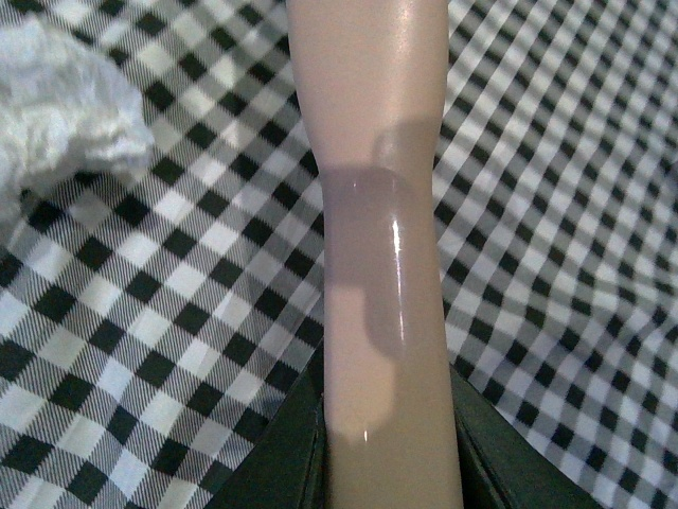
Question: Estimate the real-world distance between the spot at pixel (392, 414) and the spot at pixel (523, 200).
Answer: Somewhere around 15.1 centimeters.

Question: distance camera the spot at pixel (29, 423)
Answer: I'd estimate 11.8 centimeters.

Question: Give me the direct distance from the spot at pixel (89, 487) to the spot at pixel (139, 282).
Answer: It's about 6.0 centimeters.

